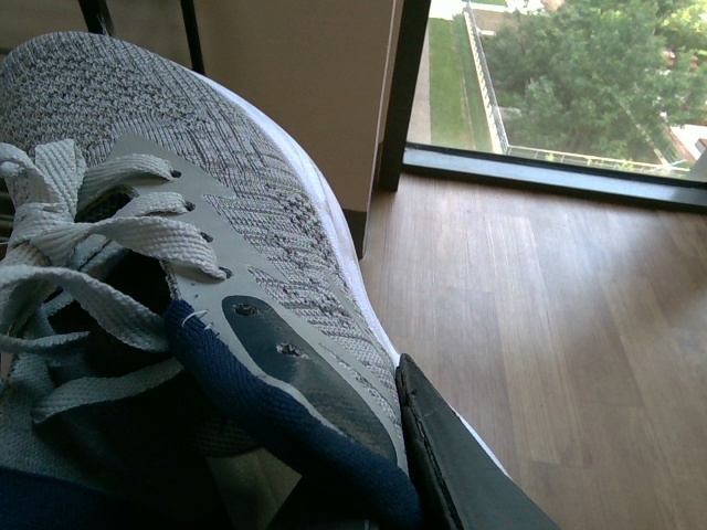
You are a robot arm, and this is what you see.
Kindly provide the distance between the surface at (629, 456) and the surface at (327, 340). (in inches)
About 30.8 inches.
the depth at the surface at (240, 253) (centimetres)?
About 9.3 centimetres.
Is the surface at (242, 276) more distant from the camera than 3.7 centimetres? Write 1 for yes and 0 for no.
1
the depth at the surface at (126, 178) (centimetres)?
About 10.6 centimetres.
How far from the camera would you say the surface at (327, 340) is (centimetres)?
About 8.2 centimetres.
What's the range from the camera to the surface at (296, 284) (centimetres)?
About 9.3 centimetres.
